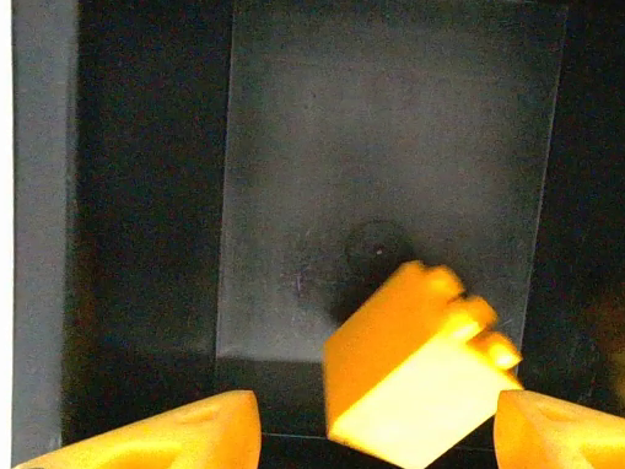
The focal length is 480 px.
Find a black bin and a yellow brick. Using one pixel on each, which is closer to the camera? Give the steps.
Black bin: pixel (356, 123), depth ≈ 14.5 cm
Yellow brick: pixel (409, 370), depth ≈ 11.3 cm
Compare the depths: 11.3 < 14.5
Closer: yellow brick
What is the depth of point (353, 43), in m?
0.142
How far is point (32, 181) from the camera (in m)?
0.078
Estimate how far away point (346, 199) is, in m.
0.148
